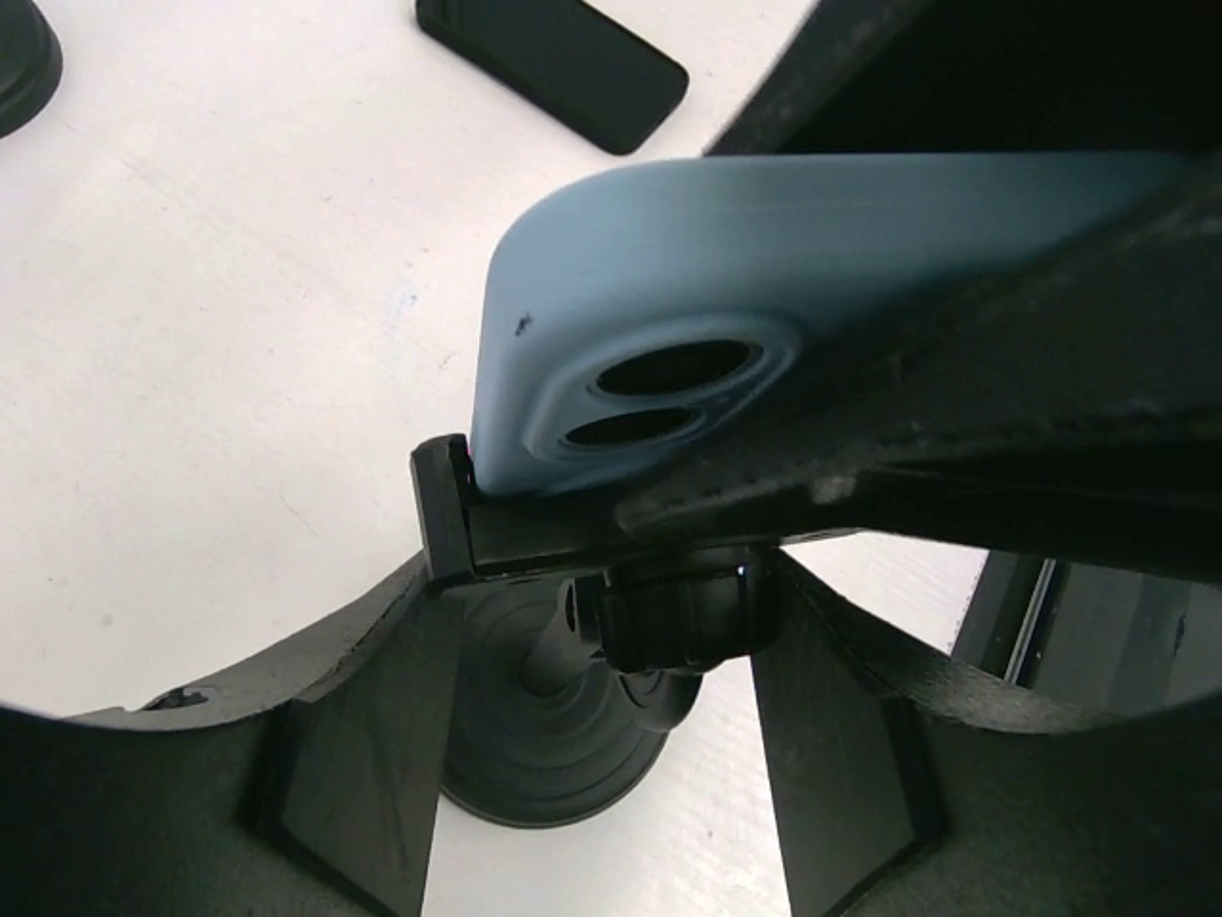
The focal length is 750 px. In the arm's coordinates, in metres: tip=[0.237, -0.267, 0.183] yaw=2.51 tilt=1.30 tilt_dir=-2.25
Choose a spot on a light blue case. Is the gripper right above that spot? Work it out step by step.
Light blue case: pixel (739, 258)
Spot straight below the gripper: (606, 556)
Offset right in the image: about -0.006 m (measured parallel to the ground, though from here the point appears right of the landing spot)
Offset up in the image: about -0.003 m
Image right, in the arm's axes = (cos(yaw), sin(yaw)) = (cos(2.51), sin(2.51)) = (-0.807, 0.590)
Image up, in the arm's axes = (-sin(yaw), cos(yaw)) = (-0.590, -0.807)
Move = offset right * image right + offset up * image up = -0.006 * (-0.807, 0.590) + (-0.003) * (-0.590, -0.807) = (0.007, -0.001) m
Goal = tip + move = (0.237, -0.267) + (0.007, -0.001) = (0.244, -0.268) m
Length of the move = sqrt(0.007^2 + (-0.001)^2) = 0.007 m
Lined up (within 0.02 m)? 0.007 < 0.02, so yes
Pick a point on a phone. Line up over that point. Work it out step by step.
Phone: pixel (558, 52)
Spot straight below the gripper: (606, 556)
Offset right in the image: about -0.003 m
Offset up in the image: about 0.341 m
Image right, in the arm's axes = (cos(yaw), sin(yaw)) = (cos(2.51), sin(2.51)) = (-0.807, 0.590)
Image up, in the arm's axes = (-sin(yaw), cos(yaw)) = (-0.590, -0.807)
Move = offset right * image right + offset up * image up = -0.003 * (-0.807, 0.590) + 0.341 * (-0.590, -0.807) = (-0.199, -0.277) m
Goal = tip + move = (0.237, -0.267) + (-0.199, -0.277) = (0.038, -0.544) m
Length of the move = sqrt((-0.199)^2 + (-0.277)^2) = 0.341 m
Lined up already (within 0.02 m)? 0.341 >= 0.02, so no
